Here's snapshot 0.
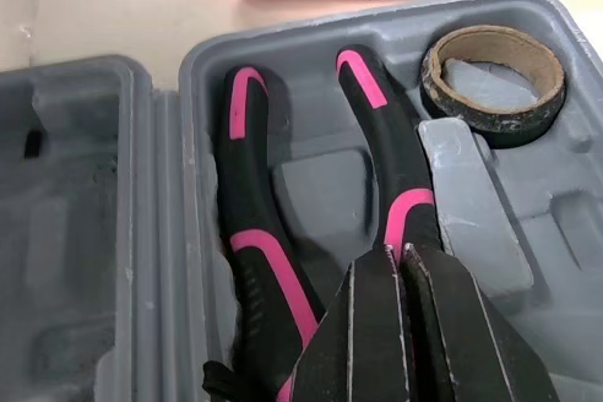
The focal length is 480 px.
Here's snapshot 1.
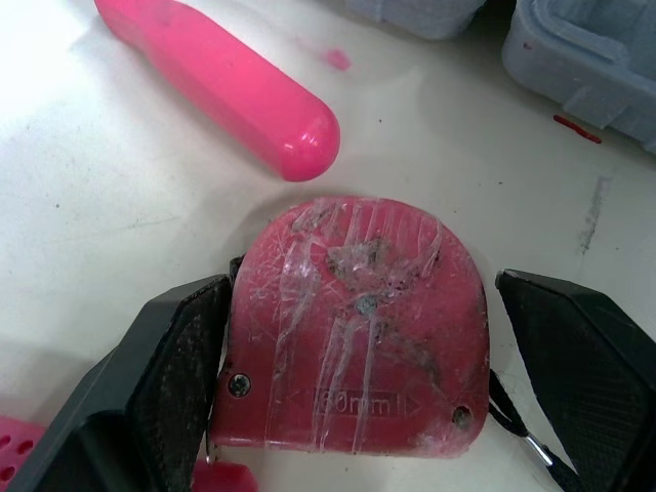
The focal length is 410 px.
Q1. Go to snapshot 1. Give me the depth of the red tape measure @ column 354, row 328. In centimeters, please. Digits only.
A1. 8.3

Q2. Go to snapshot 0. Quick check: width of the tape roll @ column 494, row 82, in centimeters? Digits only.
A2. 3.8

